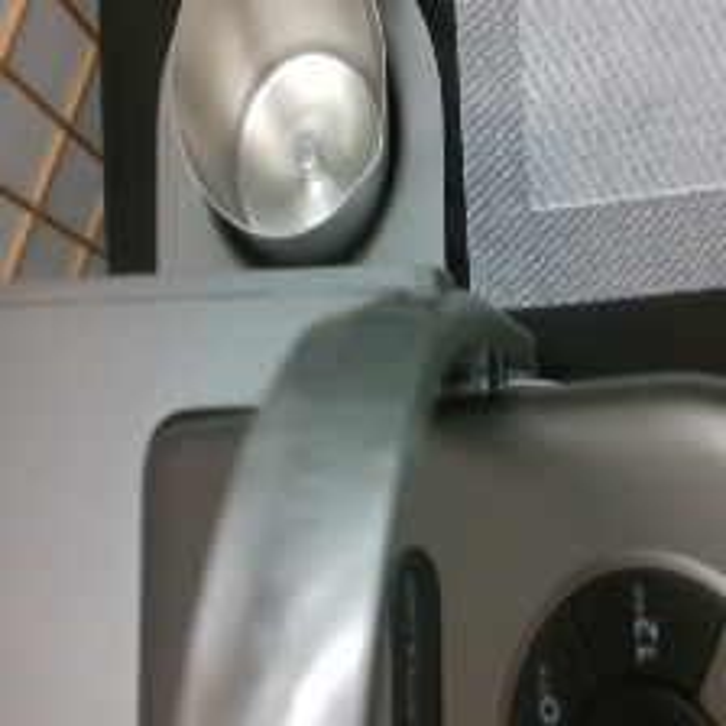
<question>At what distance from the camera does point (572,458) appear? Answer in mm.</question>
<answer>167</answer>
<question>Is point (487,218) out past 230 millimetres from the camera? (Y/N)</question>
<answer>Y.</answer>
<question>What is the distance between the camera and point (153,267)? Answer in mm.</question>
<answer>531</answer>
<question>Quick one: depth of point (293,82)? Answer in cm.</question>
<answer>42.8</answer>
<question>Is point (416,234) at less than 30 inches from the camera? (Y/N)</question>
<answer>Y.</answer>
